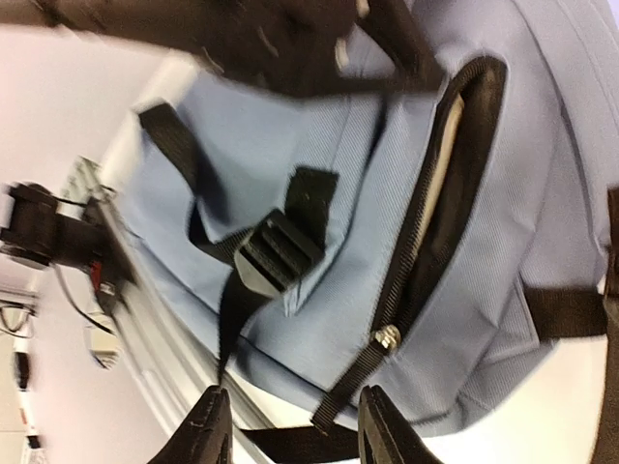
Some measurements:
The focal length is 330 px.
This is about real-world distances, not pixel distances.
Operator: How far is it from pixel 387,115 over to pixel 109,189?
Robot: Approximately 16.9 in
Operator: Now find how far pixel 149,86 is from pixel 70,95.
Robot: Approximately 5.2 in
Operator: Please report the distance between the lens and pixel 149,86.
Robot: Approximately 18.4 in
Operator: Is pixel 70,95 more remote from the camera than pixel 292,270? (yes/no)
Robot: Yes
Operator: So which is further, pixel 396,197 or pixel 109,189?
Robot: Pixel 109,189
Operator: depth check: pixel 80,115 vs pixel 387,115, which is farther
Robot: Pixel 80,115
